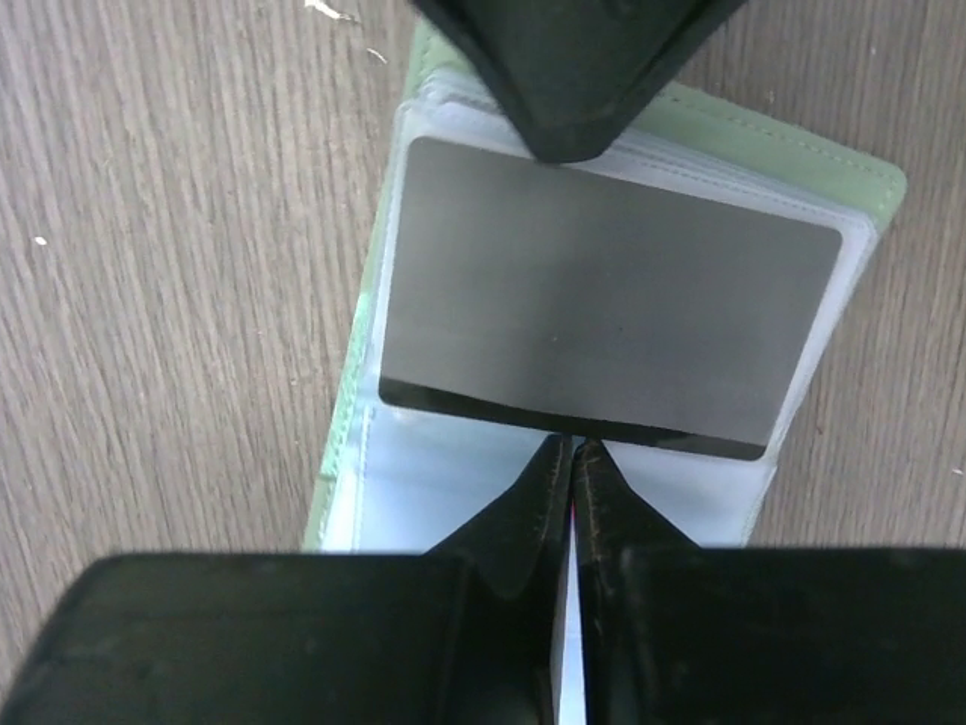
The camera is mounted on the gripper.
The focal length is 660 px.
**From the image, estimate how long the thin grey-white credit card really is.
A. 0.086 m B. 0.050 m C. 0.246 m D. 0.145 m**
A.

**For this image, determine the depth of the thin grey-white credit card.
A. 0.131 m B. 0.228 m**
A.

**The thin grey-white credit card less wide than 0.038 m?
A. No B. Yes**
A.

